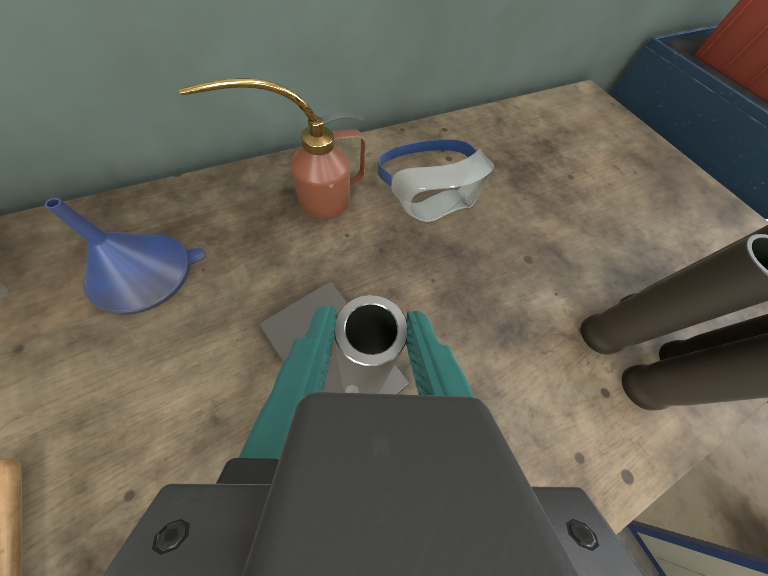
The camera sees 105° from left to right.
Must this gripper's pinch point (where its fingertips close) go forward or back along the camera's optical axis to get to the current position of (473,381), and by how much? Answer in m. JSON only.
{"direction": "forward", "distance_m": 0.187}

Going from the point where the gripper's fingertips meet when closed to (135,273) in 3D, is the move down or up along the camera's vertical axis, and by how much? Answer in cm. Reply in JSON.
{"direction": "up", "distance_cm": 3.6}

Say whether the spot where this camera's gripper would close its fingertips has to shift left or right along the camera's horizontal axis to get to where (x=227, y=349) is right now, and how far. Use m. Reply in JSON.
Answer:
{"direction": "left", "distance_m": 0.174}

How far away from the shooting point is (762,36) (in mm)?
589

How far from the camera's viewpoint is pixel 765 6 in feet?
1.882

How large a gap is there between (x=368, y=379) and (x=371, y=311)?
0.140 ft

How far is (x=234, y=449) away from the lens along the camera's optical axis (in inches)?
11.82

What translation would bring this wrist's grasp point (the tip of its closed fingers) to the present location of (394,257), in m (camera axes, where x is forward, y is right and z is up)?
(0.257, 0.022, 0.063)

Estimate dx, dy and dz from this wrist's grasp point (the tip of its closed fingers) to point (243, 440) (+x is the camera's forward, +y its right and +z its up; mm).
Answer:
(137, -137, -137)

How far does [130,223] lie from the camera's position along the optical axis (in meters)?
0.407

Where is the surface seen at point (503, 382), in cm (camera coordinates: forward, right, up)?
(35.8, 14.4, -11.4)

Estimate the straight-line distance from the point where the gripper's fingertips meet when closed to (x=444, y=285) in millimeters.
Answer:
261

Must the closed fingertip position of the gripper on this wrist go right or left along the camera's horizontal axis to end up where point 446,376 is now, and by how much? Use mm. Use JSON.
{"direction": "right", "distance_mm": 30}

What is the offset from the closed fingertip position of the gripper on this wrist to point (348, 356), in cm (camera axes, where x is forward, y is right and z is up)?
(-1.8, -1.1, -1.5)

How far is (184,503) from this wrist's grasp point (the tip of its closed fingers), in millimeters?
121

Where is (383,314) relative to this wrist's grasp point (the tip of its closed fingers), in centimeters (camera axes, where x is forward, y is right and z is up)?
(0.5, 0.7, 0.4)

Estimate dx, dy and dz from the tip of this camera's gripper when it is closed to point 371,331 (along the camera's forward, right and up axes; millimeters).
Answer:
(37, -1, -11)

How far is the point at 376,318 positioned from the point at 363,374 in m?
0.034

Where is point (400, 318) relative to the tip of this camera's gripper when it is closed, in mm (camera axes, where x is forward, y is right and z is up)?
(-5, 16, 3)

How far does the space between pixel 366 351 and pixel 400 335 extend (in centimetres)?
9.8
